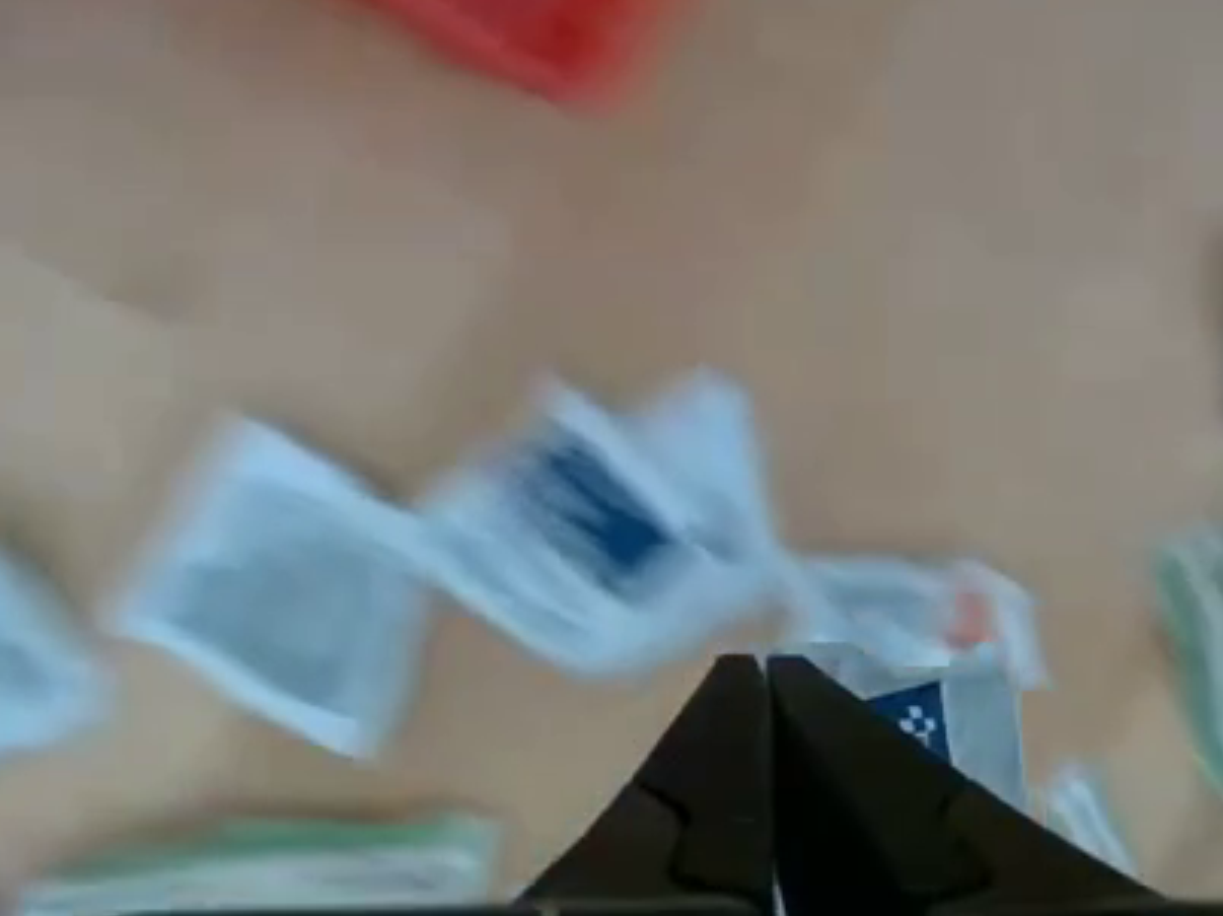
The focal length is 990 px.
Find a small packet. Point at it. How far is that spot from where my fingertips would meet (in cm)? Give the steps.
Where the fingertips would meet: pixel (756, 690), depth ≈ 11.0 cm
Small packet: pixel (275, 594), depth ≈ 19.1 cm
Ahead = object depth − fingertip depth = 19.1 − 11.0 = 8.1 cm
Right of the fingertips ≈ -8.6 cm
Down from the fingertips ≈ -0.4 cm
Distance = √(ahead² + right² + down²) = √(8.1² + (-8.6)² + (-0.4)²) = 11.8 cm
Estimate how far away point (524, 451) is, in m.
0.202
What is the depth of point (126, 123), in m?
0.175
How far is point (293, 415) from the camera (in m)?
0.190
